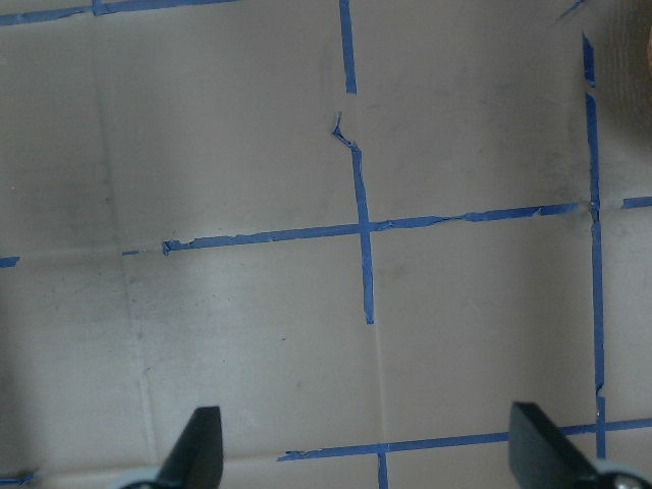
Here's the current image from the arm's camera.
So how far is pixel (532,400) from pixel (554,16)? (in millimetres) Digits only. 392
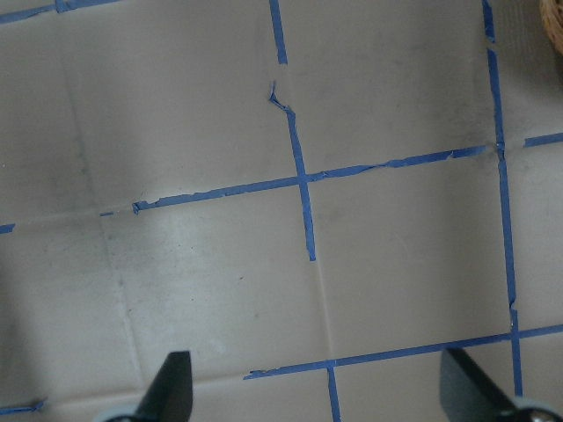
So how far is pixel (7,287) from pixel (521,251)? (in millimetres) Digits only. 641
